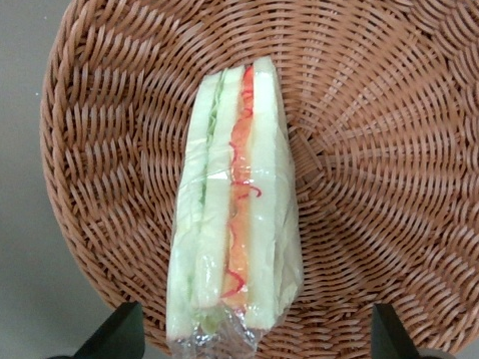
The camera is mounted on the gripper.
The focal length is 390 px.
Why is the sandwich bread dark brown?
The sandwich bread isn't dark brown; it is white.
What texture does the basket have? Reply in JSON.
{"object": "basket", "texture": "woven"}
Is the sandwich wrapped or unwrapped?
Wrapped in clear plastic
Estimate the left/right move needed to align the gripper with the round reddish-brown wicker basket at column 427, row 139. Answer in inches.
3.9 in to the right or so.
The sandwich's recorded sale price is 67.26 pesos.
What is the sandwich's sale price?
The sandwich's sale price is 67.26 pesos.
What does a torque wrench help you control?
It helps you control how tightly a bolt or nut is turned.
